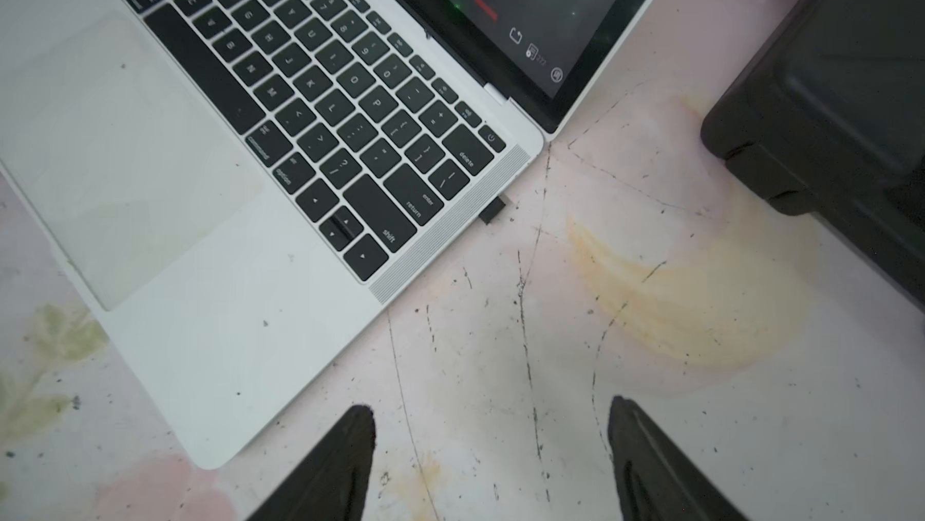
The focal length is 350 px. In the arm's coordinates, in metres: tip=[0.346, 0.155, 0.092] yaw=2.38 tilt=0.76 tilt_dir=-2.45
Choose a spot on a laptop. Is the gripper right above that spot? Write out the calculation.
Laptop: pixel (279, 96)
Where the gripper would land: (473, 383)
Offset right in the image ≈ -0.109 m
Offset up in the image ≈ 0.136 m
Image right, in the arm's axes = (cos(yaw), sin(yaw)) = (cos(2.38), sin(2.38)) = (-0.724, 0.690)
Image up, in the arm's axes = (-sin(yaw), cos(yaw)) = (-0.690, -0.724)
Move = offset right × image right + offset up × image up = -0.109 × (-0.724, 0.690) + 0.136 × (-0.690, -0.724) = (-0.015, -0.174) m
New position = tip + move = (0.346, 0.155) + (-0.015, -0.174) = (0.331, -0.019) m
Length of the move = √((-0.015)² + (-0.174)²) = 0.175 m
Lined up (within 0.02 m)? 0.175 ≥ 0.02, so no
